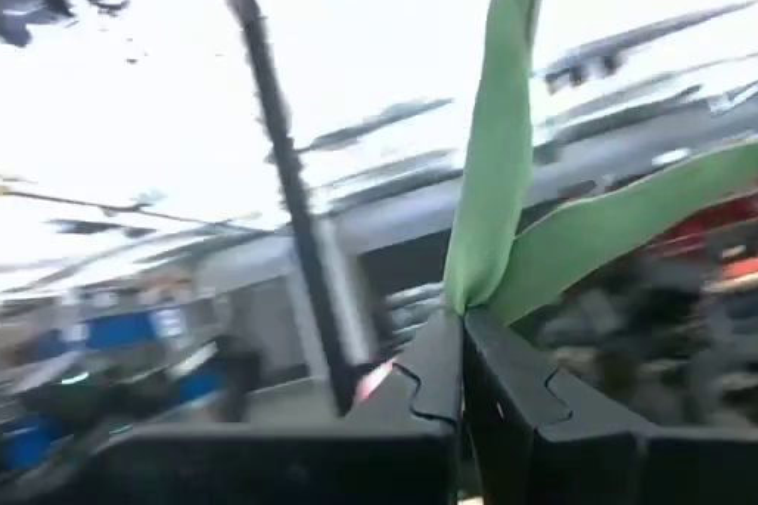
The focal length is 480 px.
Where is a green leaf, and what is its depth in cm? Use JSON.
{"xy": [499, 158], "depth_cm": 11.4}
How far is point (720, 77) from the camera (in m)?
4.489
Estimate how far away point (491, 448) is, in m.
0.079
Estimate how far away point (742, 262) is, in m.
2.998
